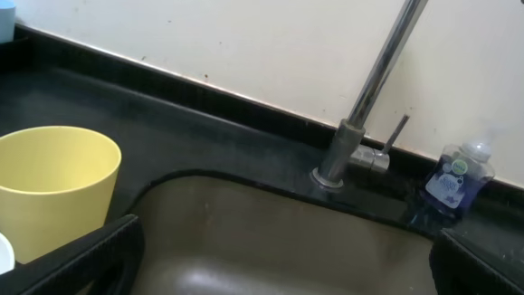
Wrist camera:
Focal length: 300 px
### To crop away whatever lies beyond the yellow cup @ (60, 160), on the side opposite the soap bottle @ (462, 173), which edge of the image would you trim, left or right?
left

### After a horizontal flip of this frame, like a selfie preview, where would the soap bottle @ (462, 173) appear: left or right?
left

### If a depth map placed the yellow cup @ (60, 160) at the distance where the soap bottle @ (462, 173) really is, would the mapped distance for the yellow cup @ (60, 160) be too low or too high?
too high

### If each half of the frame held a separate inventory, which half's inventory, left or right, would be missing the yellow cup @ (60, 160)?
right

